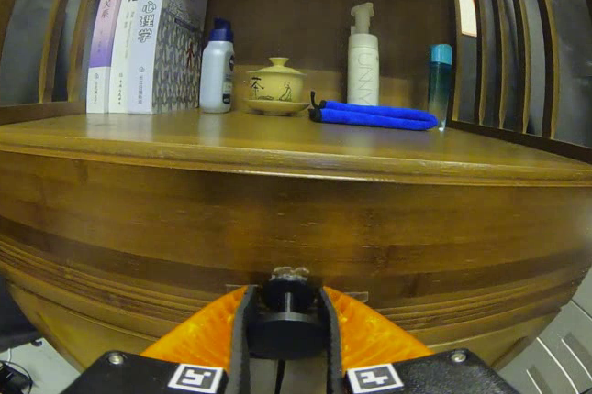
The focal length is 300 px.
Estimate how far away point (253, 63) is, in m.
0.448
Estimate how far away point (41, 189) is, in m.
0.131
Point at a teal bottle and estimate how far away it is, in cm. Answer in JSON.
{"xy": [440, 81], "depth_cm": 36.5}
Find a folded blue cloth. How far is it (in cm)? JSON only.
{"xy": [376, 115], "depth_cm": 30.5}
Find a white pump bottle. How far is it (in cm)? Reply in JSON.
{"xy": [363, 59], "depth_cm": 36.7}
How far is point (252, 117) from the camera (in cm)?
31.7
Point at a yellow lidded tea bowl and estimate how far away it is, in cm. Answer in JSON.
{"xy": [275, 87], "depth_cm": 34.2}
